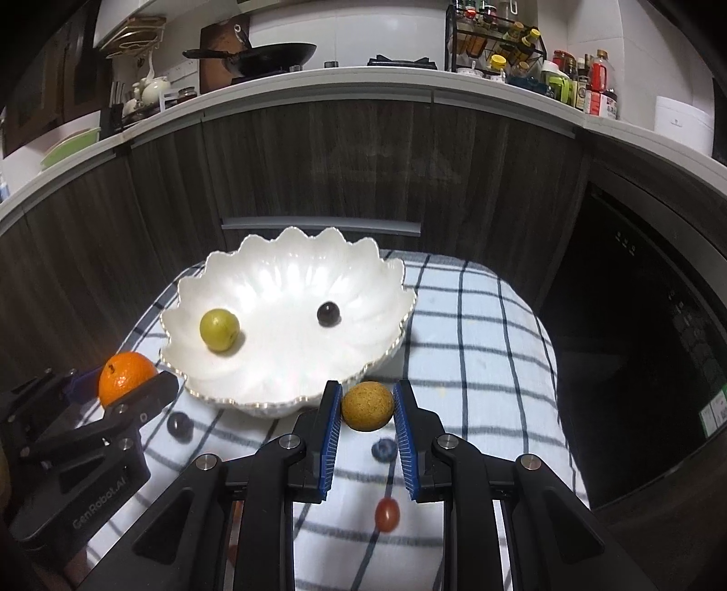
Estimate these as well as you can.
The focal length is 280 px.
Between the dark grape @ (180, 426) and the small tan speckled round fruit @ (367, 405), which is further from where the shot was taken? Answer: The dark grape.
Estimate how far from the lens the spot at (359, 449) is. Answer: 0.227 metres.
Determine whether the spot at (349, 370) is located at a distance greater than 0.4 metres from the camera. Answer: No.
